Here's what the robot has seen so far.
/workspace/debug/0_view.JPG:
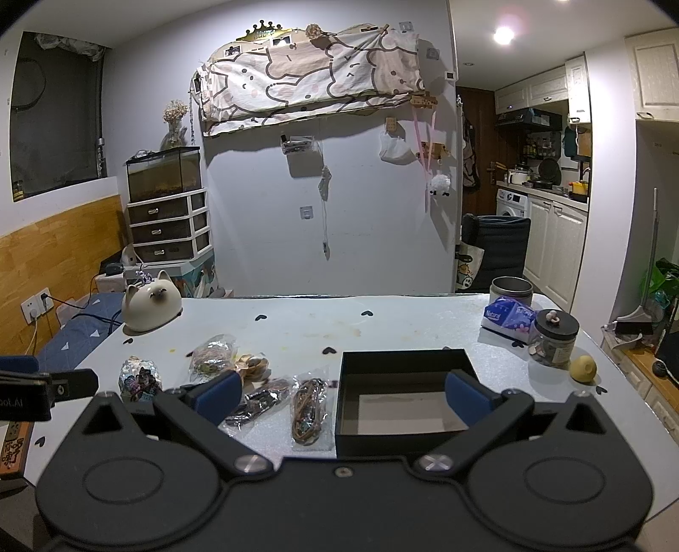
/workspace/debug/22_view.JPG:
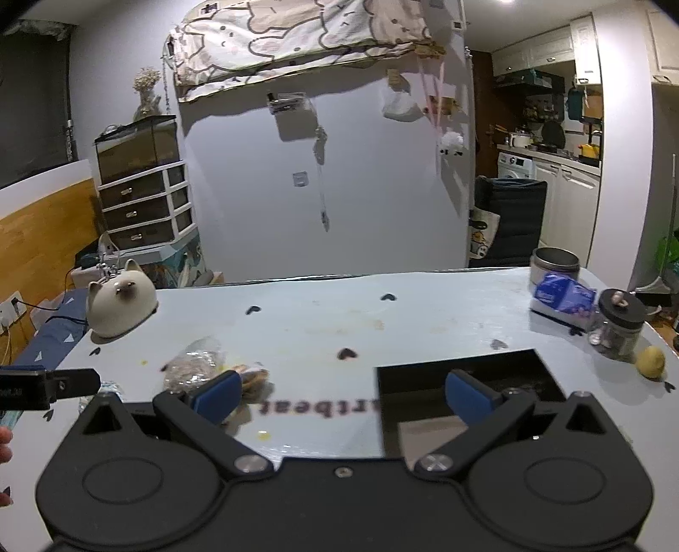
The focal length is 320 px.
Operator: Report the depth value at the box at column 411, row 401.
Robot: around 0.4 meters
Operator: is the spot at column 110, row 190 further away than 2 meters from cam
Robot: no
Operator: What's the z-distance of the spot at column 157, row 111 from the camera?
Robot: around 1.0 meters
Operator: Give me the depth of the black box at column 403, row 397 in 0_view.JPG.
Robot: around 0.5 meters
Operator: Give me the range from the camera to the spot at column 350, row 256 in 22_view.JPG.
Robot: around 1.3 meters
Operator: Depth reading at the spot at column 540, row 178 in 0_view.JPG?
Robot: around 2.6 meters
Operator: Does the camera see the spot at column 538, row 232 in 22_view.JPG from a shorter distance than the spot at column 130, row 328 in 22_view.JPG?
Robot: no
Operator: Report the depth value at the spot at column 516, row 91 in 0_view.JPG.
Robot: around 2.3 meters
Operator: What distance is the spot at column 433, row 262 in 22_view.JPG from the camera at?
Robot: around 1.3 meters
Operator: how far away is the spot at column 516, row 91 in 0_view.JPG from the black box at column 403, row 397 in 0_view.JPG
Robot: around 3.2 meters
